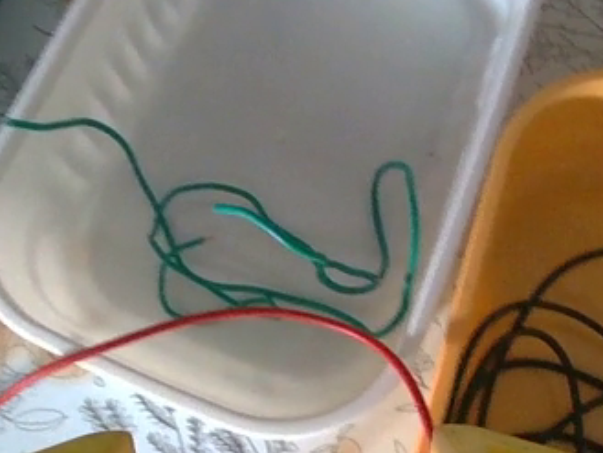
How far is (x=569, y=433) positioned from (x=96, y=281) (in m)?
0.196

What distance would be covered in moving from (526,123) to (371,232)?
0.269 ft

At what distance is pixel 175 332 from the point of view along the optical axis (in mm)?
293

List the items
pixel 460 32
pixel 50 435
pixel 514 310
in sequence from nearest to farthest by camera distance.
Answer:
pixel 514 310 < pixel 50 435 < pixel 460 32

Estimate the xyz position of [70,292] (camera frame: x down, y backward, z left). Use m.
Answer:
(0.027, -0.295, 0.096)

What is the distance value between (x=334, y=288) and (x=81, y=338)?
0.104 m

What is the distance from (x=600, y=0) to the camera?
0.339m

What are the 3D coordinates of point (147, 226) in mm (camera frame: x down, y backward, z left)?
(0, -305, 66)

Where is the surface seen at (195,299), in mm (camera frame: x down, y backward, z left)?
(30, -296, 44)

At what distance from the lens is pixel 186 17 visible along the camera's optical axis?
13.09 inches

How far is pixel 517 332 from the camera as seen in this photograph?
254 millimetres

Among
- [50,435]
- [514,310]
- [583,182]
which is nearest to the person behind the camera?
[514,310]

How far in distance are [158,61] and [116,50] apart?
0.031 m

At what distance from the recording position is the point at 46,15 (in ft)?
1.114

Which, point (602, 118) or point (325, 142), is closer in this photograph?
point (602, 118)

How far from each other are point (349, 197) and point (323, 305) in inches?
1.90

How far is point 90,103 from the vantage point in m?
0.292

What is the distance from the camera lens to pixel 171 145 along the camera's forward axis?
316 millimetres

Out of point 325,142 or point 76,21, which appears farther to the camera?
point 325,142

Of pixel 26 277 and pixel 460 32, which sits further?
pixel 460 32

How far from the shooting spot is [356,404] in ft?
0.728

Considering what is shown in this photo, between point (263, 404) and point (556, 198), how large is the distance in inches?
5.84

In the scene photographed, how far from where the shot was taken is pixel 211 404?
225mm
